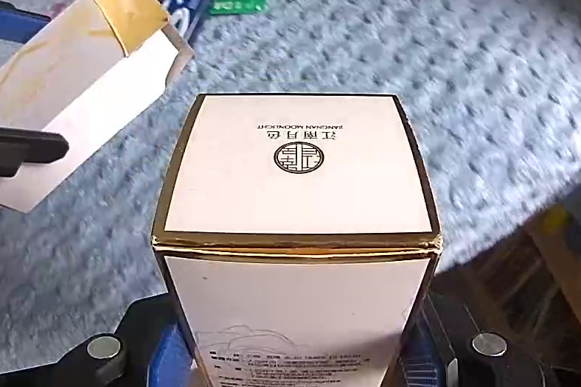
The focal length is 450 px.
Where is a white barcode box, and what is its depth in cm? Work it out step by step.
Location: (296, 239)
Endpoints: (160, 265), (435, 265)
Size in pixels = 435 - 160 = 275 px
True size ~ 4.8 cm
Distance from the camera = focal length * true size / size in pixels = 450 * 4.8 / 275 = 7.9 cm
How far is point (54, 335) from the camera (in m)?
0.251
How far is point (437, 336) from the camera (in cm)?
8.2
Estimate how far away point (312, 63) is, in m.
0.348
